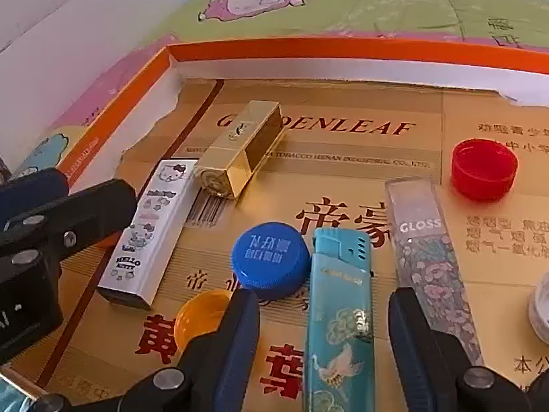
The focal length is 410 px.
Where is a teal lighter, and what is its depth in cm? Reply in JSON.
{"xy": [340, 361], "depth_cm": 12.4}
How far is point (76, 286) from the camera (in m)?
0.166
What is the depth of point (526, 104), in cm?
22.2
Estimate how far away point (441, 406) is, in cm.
7.0
